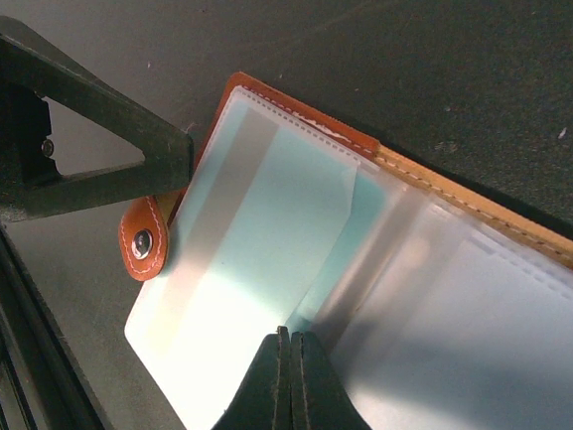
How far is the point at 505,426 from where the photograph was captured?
0.221 feet

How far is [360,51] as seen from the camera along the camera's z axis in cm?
9.9

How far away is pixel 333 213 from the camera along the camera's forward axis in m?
0.09

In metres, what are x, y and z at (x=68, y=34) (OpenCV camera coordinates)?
(-0.128, -0.106, 0.225)

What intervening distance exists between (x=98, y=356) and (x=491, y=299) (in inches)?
6.28

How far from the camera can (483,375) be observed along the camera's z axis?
0.07m

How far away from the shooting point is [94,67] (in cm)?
19.6

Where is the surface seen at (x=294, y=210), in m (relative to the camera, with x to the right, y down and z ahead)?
(0.002, -0.001, 0.096)

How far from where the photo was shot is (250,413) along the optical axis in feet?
0.19

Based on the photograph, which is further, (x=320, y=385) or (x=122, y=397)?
(x=122, y=397)

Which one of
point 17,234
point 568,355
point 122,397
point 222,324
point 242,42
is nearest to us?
point 568,355

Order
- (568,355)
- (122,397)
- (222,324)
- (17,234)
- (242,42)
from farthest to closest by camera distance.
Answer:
(17,234) → (122,397) → (242,42) → (222,324) → (568,355)

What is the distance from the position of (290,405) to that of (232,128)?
74 millimetres

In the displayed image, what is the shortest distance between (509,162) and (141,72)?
0.489ft

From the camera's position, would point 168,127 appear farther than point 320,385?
Yes

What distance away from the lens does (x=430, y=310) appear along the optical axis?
0.08 m

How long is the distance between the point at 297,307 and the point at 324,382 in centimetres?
2.7

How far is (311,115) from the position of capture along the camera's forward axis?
0.335 ft

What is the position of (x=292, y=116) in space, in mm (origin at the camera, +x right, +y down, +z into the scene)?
(1, -25, 101)

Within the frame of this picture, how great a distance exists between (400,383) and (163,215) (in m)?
0.09

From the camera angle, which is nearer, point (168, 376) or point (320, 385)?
point (320, 385)

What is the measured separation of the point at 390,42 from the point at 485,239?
52mm

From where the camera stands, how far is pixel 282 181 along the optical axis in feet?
0.33
